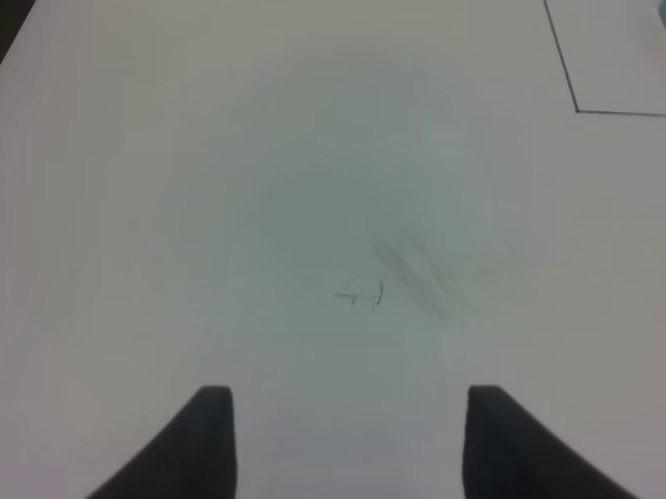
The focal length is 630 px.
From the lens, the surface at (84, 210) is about 0.446 m away.
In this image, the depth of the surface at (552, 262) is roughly 0.426 m.
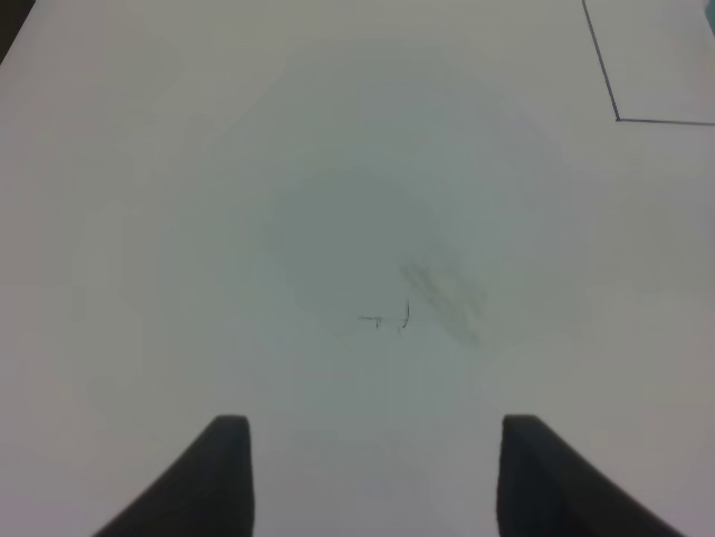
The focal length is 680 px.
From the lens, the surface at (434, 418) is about 0.375 m away.
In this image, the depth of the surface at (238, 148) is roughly 0.487 m.
